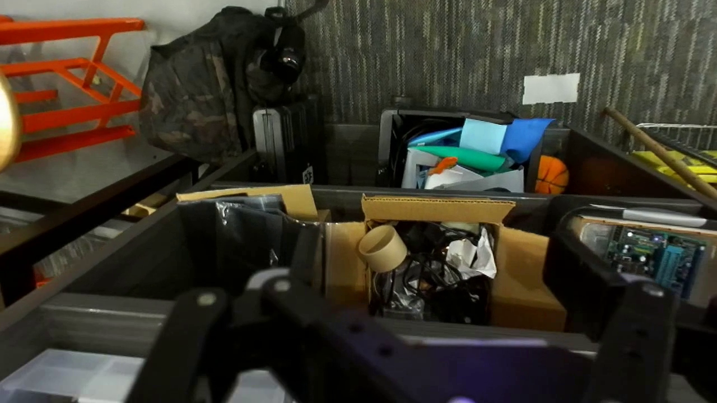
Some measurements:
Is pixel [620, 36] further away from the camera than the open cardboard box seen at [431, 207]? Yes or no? yes
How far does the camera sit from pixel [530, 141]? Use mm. 914 millimetres.
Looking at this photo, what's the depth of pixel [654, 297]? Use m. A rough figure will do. 0.11 metres, roughly.
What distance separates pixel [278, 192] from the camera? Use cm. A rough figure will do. Roughly 71 centimetres.
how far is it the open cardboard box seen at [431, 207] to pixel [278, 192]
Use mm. My estimate is 266 millimetres.
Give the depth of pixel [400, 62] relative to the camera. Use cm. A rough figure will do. Roughly 127 centimetres.
